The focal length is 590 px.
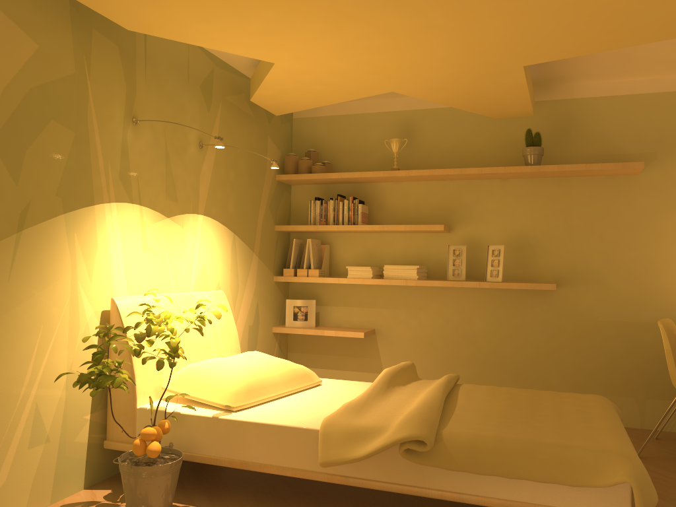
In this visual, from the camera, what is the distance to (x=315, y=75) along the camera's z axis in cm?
335

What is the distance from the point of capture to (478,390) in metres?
3.09

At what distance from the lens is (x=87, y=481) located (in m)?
2.75

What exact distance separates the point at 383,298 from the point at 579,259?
4.81 ft

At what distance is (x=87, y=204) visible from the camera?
2725 mm

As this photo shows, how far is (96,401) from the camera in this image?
2797 millimetres

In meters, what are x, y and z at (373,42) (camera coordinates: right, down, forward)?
(0.17, -1.02, 2.84)

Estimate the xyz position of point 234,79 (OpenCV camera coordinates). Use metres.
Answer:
(-0.71, -1.18, 3.99)

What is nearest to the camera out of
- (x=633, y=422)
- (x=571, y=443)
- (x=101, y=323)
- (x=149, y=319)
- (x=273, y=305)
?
(x=571, y=443)

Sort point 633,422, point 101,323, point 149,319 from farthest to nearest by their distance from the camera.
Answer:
point 633,422 > point 101,323 > point 149,319

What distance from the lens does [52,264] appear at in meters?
2.54

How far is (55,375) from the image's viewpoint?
2.56 m

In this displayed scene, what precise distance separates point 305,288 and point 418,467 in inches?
105

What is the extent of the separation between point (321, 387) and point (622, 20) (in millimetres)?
2324

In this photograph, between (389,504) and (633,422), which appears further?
(633,422)

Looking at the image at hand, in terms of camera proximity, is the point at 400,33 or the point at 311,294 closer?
the point at 400,33

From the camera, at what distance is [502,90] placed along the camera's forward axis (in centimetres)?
355

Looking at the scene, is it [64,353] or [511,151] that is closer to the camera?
[64,353]

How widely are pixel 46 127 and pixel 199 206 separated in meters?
1.21

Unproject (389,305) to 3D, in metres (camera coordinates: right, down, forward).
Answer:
(0.41, 0.41, 4.60)

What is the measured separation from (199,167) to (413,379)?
5.93 feet

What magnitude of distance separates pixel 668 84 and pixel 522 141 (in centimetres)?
101

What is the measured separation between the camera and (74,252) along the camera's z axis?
2656mm
